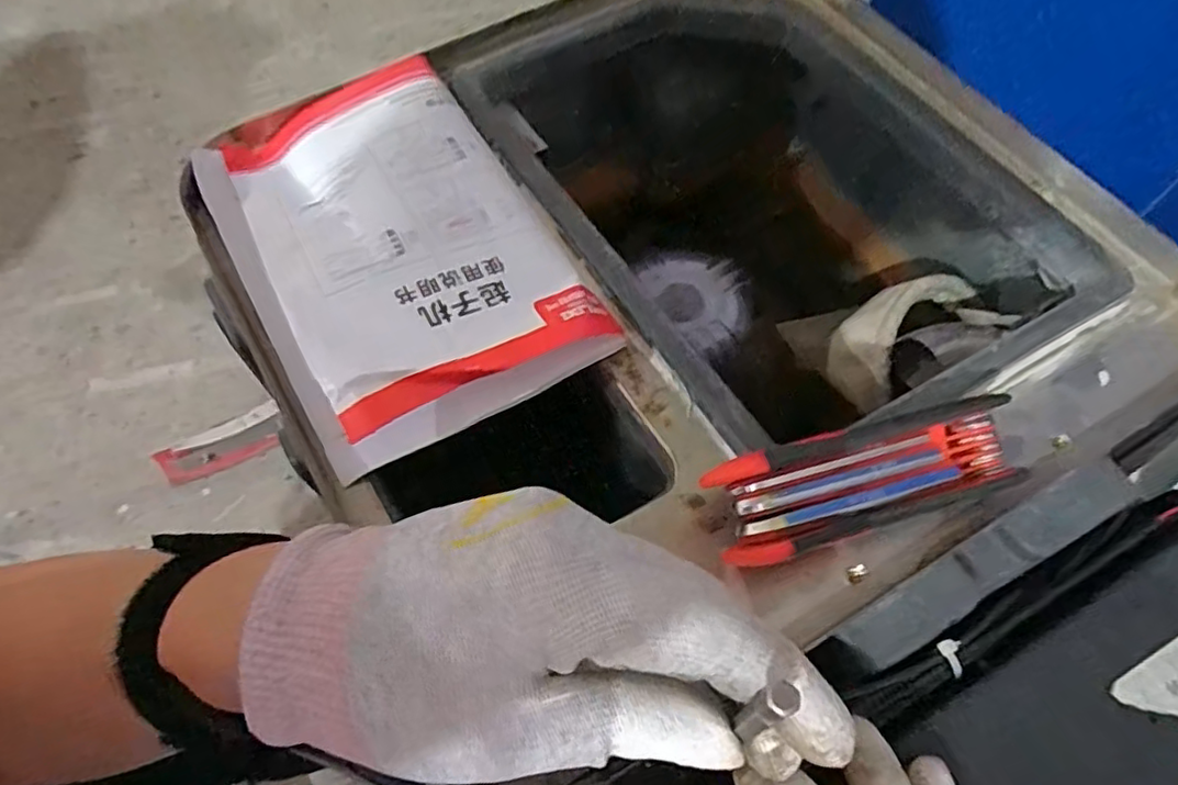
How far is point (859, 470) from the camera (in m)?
0.241
